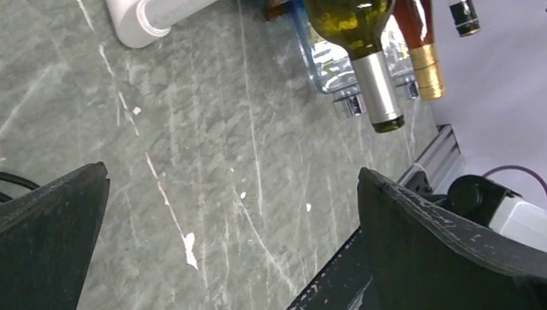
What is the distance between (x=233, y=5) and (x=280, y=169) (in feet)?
0.63

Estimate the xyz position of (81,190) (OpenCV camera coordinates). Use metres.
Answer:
(-0.056, 0.010, 0.125)

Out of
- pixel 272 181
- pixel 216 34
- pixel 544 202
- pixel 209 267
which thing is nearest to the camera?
pixel 209 267

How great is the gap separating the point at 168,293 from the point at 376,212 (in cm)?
29.0

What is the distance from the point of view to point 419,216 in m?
0.10

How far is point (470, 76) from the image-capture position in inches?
32.49

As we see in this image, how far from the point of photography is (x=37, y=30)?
1.032 ft

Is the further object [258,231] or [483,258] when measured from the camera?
[258,231]

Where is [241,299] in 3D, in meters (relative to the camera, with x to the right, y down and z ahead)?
(-0.032, 0.141, 0.432)

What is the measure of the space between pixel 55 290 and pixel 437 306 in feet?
0.30

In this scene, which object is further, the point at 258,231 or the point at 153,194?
the point at 258,231

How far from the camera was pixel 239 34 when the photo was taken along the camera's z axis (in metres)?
0.47

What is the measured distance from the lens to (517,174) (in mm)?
854

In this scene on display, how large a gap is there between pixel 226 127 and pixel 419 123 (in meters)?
0.46

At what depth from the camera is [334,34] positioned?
0.36 m

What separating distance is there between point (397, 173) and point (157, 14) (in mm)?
495

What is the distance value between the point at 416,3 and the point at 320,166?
219 mm

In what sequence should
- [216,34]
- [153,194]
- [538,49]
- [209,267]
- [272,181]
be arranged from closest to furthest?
[153,194] → [209,267] → [216,34] → [272,181] → [538,49]

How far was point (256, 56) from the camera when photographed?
1.612 ft

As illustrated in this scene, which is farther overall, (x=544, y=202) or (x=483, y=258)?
(x=544, y=202)

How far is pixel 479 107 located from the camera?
33.10 inches

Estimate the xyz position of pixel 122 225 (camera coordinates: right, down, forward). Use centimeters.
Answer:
(-12.2, 5.7, 34.9)

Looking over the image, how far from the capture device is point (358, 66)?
369 millimetres
